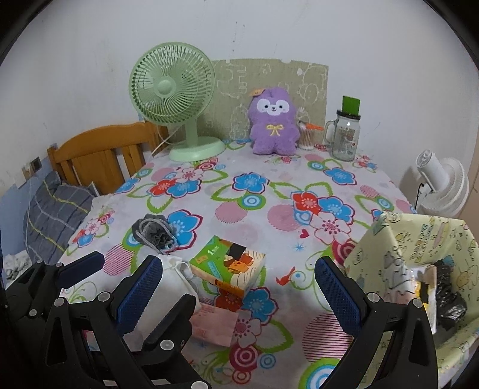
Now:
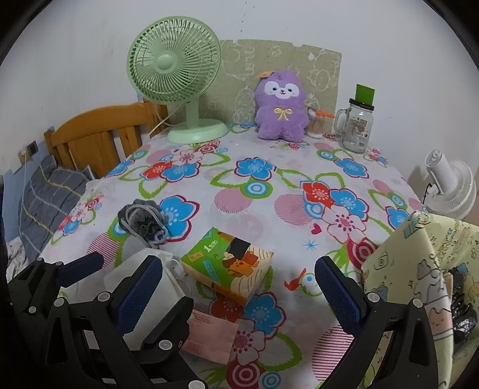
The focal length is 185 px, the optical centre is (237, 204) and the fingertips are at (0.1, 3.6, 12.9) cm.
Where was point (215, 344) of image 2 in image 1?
[219, 329]
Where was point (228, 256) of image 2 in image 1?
[228, 258]
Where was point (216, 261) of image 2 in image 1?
[219, 262]
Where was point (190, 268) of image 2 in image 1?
[197, 269]
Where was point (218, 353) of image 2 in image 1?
[221, 337]
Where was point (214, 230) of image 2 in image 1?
[216, 238]
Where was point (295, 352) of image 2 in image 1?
[287, 337]
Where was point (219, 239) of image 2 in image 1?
[220, 245]
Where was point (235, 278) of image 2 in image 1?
[234, 274]
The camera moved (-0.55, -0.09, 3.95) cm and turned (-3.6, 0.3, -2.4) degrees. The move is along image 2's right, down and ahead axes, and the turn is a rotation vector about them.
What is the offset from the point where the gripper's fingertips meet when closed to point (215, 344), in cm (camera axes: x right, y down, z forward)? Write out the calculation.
Same point in image 1: (219, 329)
Lens distortion: too large to triangulate
Estimated depth ≈ 11.4 cm
Right of the camera ≈ -1.7 cm
Down from the camera ≈ 10.9 cm
Offset = (right, down, depth) - fingertips = (-1.7, 10.9, 11.4) - (0.1, 3.6, 12.9) = (-1.8, 7.3, -1.5) cm
Between the fingers? no
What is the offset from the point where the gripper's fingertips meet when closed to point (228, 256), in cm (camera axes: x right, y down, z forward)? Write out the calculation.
Same point in image 1: (228, 258)
Lens distortion: small
Without the rotation = (228, 258) rotated by (3.6, -0.3, 2.4) degrees = (225, 245)
Disparity in y = 245 - 256 = -11 px
Pixels from centre = 245 - 204 = 41 px
Depth = (focal length × move down - pixels from centre × move ahead) / disparity = (185 × (-0.09) - 41 × 3.95) / (-11) = (-16.65 - 161.95) / (-11) = -178.6 / (-11) = 16.2 cm
Right of the camera = (x - centre x) × depth / focal length = (228 - 237) × 16.2 / 185 = -0.8 cm
Down from the camera = (y - centre y) × depth / focal length = (256 - 204) × 16.2 / 185 = 4.6 cm
Offset = (right, down, depth) - fingertips = (-0.8, 4.6, 16.2) - (0.1, 3.6, 12.9) = (-0.9, 1.0, 3.3) cm
Between the fingers? no
